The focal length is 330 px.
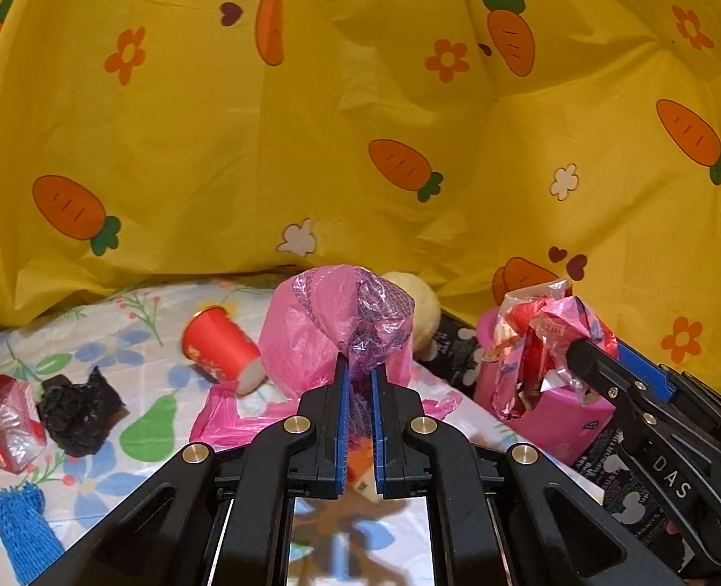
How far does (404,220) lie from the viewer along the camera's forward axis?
632mm

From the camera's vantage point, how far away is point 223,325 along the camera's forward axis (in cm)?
32.3

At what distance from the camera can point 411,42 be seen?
1.387 ft

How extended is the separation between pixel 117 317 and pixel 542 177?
0.730 m

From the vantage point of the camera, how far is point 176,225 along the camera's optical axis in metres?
0.386

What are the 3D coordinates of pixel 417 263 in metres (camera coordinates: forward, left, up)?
(0.694, -0.122, 0.063)

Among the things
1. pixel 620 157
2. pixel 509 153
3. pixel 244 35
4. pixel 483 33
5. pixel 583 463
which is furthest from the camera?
pixel 509 153

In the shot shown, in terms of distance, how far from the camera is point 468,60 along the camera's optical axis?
1.465 ft

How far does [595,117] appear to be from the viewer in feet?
1.281

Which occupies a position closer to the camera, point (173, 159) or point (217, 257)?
point (173, 159)

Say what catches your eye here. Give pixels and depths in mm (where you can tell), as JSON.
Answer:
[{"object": "black crumpled bag", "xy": [78, 413]}, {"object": "red paper cup", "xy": [219, 348], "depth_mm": 306}, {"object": "crumpled pink plastic bag", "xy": [338, 327], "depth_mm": 122}, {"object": "pink bucket", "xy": [557, 413], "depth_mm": 273}]

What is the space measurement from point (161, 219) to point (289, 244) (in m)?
0.190

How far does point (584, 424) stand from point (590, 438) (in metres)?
0.041

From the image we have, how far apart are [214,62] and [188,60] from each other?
35 millimetres

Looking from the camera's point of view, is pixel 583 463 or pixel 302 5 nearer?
pixel 583 463

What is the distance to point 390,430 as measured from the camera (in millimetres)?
78

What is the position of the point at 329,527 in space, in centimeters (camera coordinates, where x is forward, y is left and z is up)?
(20.4, 2.4, -18.2)

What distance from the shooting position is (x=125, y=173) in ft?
1.095
